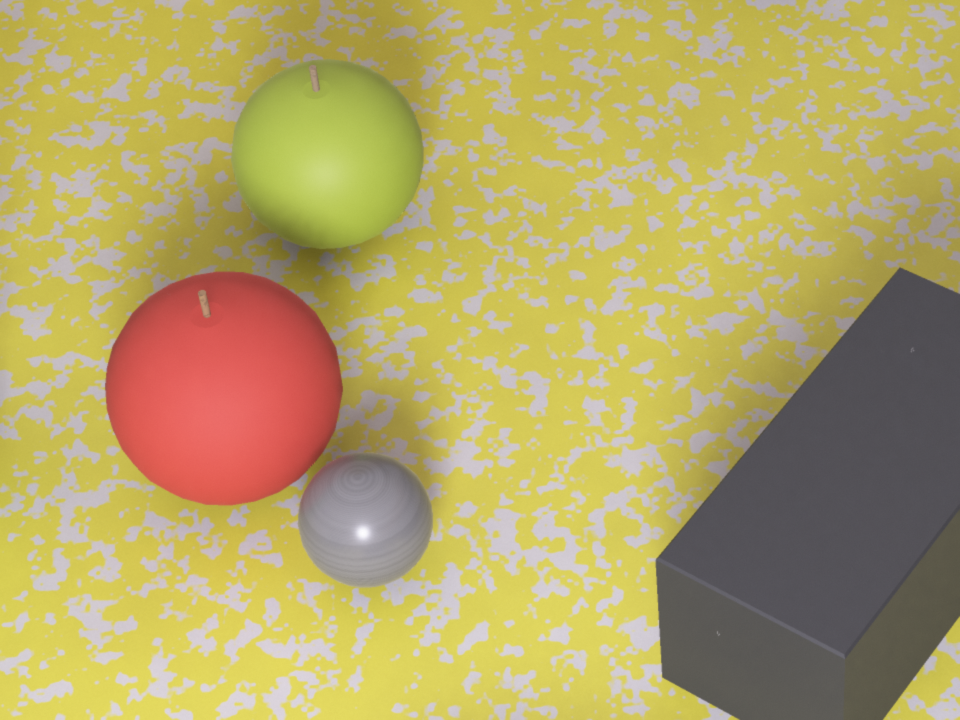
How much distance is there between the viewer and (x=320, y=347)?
34.32 inches

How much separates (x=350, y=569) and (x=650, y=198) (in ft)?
0.672

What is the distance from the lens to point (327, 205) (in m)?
0.934

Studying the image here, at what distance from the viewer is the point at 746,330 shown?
0.932m

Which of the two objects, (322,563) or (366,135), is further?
(366,135)

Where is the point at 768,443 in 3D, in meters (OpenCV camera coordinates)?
(0.087, 0.025, 0.819)

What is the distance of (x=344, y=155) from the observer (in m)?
0.929

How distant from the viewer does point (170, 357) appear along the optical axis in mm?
855

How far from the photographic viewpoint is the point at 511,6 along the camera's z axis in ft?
3.452

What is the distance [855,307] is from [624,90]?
0.138 metres

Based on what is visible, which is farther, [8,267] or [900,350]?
[8,267]

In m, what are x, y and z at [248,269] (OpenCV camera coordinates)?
(-0.082, -0.032, 0.971)

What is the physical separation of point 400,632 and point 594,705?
68 mm

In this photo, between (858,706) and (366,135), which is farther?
(366,135)

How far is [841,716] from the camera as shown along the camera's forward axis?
31.05 inches

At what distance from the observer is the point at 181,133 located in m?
1.021

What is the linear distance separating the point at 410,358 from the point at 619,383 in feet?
0.240
